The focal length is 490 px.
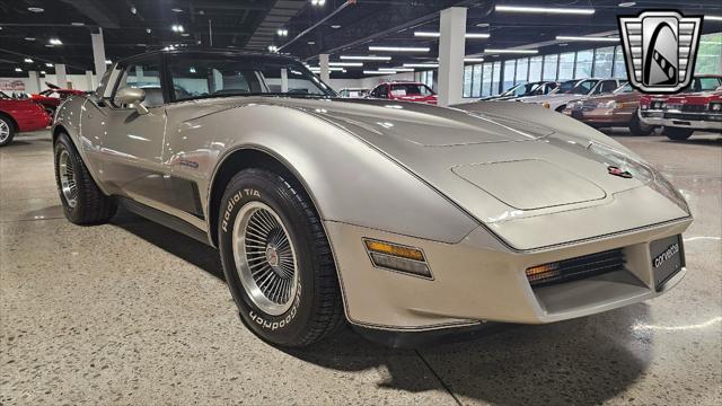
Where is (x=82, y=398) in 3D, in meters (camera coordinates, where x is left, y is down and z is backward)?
(0.87, 0.61, -1.53)

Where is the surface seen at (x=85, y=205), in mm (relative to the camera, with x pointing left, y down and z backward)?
(1943, 20, -3420)

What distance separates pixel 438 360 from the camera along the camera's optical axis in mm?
1746

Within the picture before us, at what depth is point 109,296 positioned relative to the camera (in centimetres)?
232

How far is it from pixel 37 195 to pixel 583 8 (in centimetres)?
1556

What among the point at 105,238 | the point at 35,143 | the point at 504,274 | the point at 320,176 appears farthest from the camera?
the point at 35,143

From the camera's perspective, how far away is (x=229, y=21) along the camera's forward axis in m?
20.2

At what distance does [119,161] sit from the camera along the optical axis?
108 inches

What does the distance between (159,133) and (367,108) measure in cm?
106

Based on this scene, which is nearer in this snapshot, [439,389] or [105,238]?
[439,389]

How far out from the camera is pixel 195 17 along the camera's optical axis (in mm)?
19156

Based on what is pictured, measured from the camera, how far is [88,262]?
2795 millimetres

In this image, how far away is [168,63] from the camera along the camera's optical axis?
2736mm

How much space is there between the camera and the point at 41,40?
23.0 meters

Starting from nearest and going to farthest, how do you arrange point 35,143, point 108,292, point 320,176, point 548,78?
point 320,176
point 108,292
point 35,143
point 548,78

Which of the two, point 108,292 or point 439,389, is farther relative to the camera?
point 108,292

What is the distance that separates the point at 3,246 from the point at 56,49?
31.2 m

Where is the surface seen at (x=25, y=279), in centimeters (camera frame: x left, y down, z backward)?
(176, 40, -254)

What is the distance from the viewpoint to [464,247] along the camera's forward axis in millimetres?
1288

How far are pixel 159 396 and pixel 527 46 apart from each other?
27.1m

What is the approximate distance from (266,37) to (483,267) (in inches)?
944

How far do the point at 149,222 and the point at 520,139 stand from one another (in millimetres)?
2925

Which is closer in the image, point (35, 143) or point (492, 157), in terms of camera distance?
point (492, 157)
